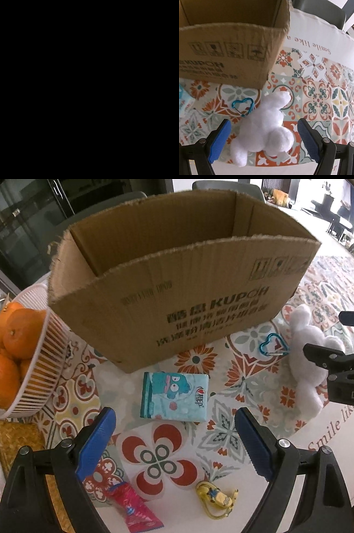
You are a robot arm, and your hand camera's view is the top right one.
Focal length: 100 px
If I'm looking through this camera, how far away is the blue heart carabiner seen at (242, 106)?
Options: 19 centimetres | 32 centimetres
19 centimetres

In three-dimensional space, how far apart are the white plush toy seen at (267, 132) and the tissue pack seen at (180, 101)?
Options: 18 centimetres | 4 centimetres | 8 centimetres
18 centimetres

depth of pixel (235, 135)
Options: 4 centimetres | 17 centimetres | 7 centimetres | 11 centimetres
17 centimetres

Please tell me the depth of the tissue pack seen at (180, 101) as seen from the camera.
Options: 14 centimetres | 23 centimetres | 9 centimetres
14 centimetres

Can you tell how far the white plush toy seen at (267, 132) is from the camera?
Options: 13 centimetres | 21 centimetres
13 centimetres

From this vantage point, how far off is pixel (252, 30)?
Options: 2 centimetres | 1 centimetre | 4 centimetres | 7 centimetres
7 centimetres

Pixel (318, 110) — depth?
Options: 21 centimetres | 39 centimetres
21 centimetres

